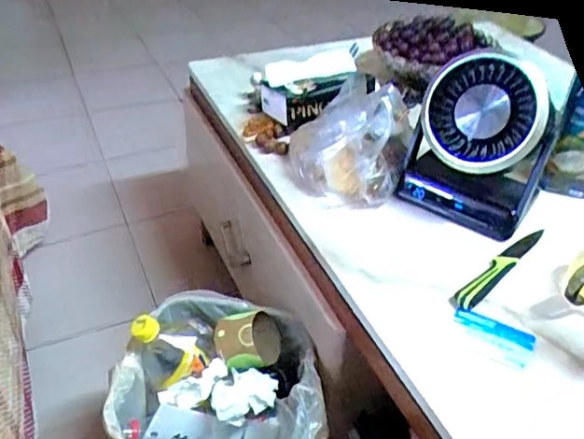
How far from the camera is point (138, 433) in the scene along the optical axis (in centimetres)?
68.0

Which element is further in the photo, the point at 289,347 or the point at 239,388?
the point at 289,347

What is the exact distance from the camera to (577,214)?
0.766 meters

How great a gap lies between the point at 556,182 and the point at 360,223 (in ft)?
0.951

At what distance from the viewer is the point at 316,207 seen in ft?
2.512

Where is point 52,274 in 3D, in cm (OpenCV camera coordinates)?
(-56.7, 12.9, 134.7)

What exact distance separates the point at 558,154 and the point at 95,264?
1064 millimetres

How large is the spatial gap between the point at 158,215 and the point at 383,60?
65.3cm

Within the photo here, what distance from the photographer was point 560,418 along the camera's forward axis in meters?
0.555

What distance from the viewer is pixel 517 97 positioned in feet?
2.189

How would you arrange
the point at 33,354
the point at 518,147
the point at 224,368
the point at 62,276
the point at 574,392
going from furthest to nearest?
the point at 62,276 > the point at 33,354 > the point at 224,368 > the point at 518,147 > the point at 574,392

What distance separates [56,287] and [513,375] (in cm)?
111.1

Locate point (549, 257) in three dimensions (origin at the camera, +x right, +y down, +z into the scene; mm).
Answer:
(313, 46, 689)

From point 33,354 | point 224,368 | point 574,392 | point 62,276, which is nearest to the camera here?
point 574,392

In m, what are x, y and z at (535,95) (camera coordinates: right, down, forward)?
(0.279, -0.141, 0.650)

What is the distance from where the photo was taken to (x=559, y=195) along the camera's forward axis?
79.9 centimetres

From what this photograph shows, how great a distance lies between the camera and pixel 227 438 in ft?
2.242

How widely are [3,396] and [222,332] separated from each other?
10.28 inches

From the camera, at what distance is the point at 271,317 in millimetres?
759

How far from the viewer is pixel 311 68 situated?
95.5 centimetres

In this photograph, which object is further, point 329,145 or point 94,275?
point 94,275

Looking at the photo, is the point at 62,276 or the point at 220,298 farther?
the point at 62,276

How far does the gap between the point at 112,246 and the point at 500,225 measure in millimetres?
974
